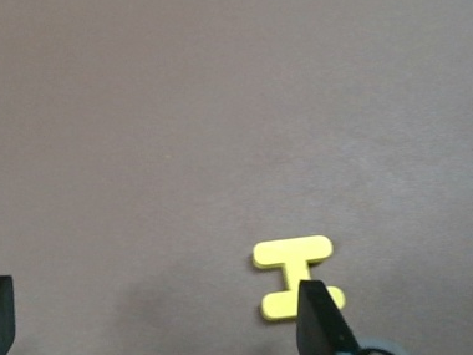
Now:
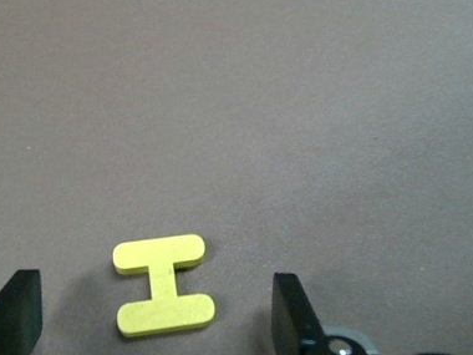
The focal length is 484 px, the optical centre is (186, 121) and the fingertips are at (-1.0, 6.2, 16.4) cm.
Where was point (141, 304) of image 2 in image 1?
[281, 294]
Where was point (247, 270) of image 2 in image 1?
[365, 266]
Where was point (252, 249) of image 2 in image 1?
[368, 248]
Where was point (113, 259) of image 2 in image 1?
[254, 256]
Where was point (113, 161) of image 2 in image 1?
[242, 169]
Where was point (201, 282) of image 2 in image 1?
[326, 275]
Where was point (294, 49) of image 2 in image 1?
[395, 64]
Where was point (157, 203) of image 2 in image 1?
[284, 206]
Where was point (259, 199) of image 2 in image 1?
[372, 204]
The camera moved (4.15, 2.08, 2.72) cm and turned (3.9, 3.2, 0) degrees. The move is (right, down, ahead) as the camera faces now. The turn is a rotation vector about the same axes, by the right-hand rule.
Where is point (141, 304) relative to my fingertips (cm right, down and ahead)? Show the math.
Match in image 1: (281, 294)
Lens distortion: small
With the camera's turn undone = (281, 294) rotated by (-3.9, -3.2, 0) degrees = (255, 330)
Parallax in x = 255 − 141 = 114 px
Pixels from centre = 255 − 186 = 69 px
Depth = (focal length × move right − pixels from centre × move ahead) / parallax = (484 × 4.15 − 69 × 2.72) / 114 = (2008.6 − 187.68) / 114 = 1820.92 / 114 = 16.0 cm
Right of the camera = (x − centre x) × depth / focal length = (141 − 186) × 16.0 / 484 = -1.5 cm
Down from the camera = (y − centre y) × depth / focal length = (304 − 121) × 16.0 / 484 = 6.0 cm
Offset = (right, down, depth) − fingertips = (-1.5, 6.0, 16.0) − (-1.0, 6.2, 16.4) = (-0.5, -0.2, -0.4) cm
If I closed now, would that point be between the fingertips? yes
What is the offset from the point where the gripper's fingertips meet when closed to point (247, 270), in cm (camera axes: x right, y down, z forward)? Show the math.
Match in image 1: (365, 266)
Lens distortion: small
With the camera's turn undone = (365, 266) rotated by (-3.9, -3.2, 0) degrees = (339, 300)
Parallax in x = 339 − 247 = 92 px
Pixels from centre = 339 − 186 = 153 px
Depth = (focal length × move right − pixels from centre × move ahead) / parallax = (484 × 4.15 − 153 × 2.72) / 92 = (2008.6 − 416.16) / 92 = 1592.44 / 92 = 17.3 cm
Right of the camera = (x − centre x) × depth / focal length = (247 − 186) × 17.3 / 484 = 2.2 cm
Down from the camera = (y − centre y) × depth / focal length = (270 − 121) × 17.3 / 484 = 5.3 cm
Offset = (right, down, depth) − fingertips = (2.2, 5.3, 17.3) − (-1.0, 6.2, 16.4) = (3.2, -0.9, 0.9) cm
If I closed now, would that point be between the fingertips? maybe
